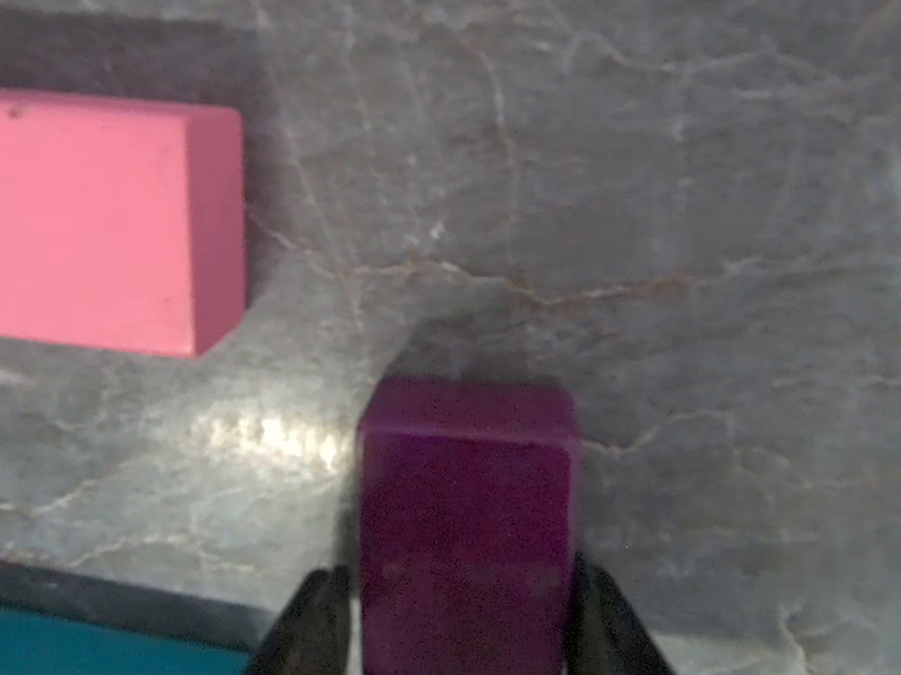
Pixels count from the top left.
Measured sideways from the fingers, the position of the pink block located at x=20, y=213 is 0.05 m left.
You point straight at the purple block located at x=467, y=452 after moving 0.00 m right and 0.03 m up.
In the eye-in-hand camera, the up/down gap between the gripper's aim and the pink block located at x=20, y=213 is 0.06 m up.
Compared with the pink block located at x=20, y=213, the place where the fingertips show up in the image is lower.
